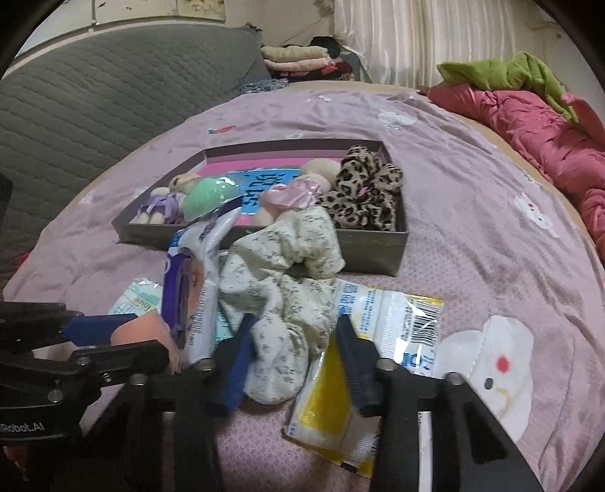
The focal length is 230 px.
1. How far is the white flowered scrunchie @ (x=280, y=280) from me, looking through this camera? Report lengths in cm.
approx. 12.1 cm
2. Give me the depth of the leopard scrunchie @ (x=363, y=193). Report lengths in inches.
approx. 6.7 in
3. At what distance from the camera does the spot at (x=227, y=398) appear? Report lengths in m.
approx. 0.062 m
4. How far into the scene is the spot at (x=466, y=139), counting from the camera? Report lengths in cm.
approx. 36.9 cm
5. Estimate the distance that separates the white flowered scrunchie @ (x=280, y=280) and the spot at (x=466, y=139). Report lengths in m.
approx. 0.538 m
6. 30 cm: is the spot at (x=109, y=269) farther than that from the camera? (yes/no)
no
